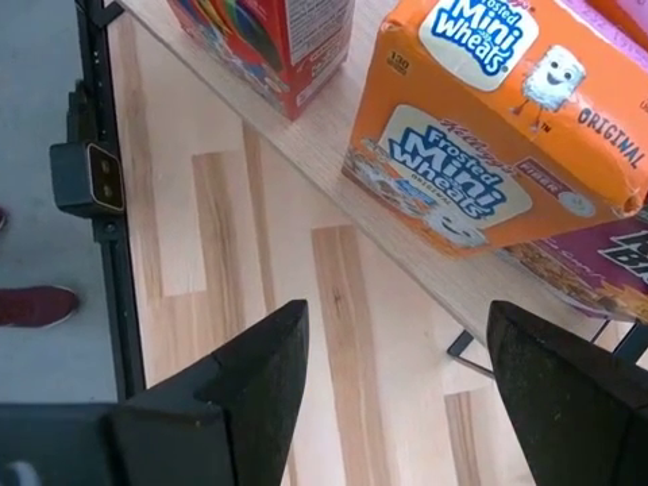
point (231, 57) z distance from camera	195 millimetres
camera proximity the orange box at (504, 114) vs point (344, 84)	the orange box at (504, 114)
